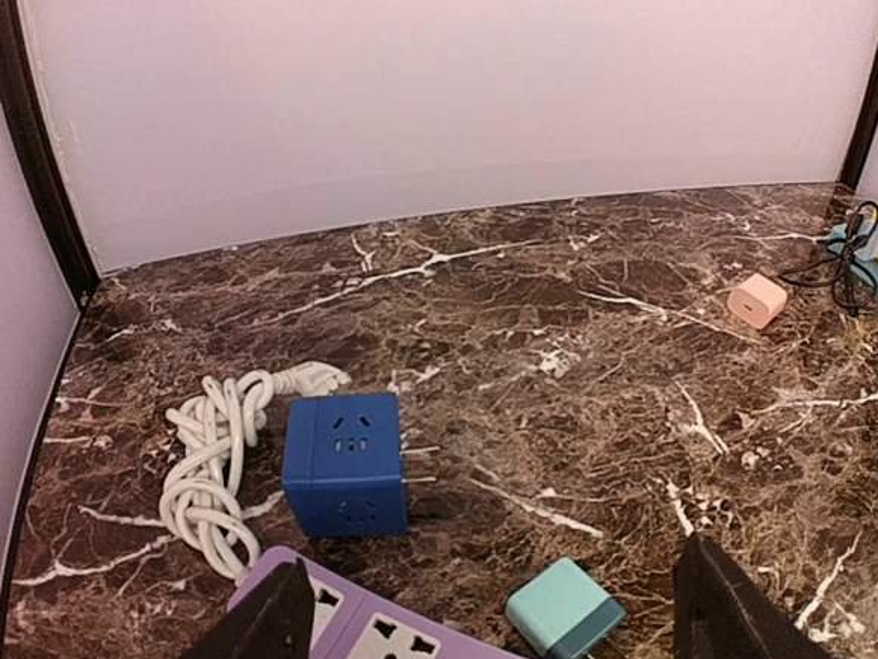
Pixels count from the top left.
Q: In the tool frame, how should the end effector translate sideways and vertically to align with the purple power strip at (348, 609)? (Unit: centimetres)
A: The sideways and vertical offset from the gripper's axis to the purple power strip at (348, 609) is 5.3 cm to the left and 12.0 cm down.
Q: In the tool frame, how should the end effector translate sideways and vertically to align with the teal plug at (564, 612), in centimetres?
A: To center the teal plug at (564, 612) on the tool axis, the gripper moves 4.6 cm to the right and 12.5 cm down.
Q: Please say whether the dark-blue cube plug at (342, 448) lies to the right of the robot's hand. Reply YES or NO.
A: NO
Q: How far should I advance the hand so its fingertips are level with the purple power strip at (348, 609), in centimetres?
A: 7.1 cm along the approach axis.
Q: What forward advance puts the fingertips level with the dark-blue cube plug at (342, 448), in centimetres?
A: 13.4 cm ahead.
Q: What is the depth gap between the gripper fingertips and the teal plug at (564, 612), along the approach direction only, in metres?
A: About 0.074 m along the axis.
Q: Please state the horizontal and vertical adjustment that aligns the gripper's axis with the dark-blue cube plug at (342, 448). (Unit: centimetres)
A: You'd move 6.1 cm to the left and 7.3 cm down.
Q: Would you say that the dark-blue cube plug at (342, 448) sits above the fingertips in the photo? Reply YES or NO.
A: YES.
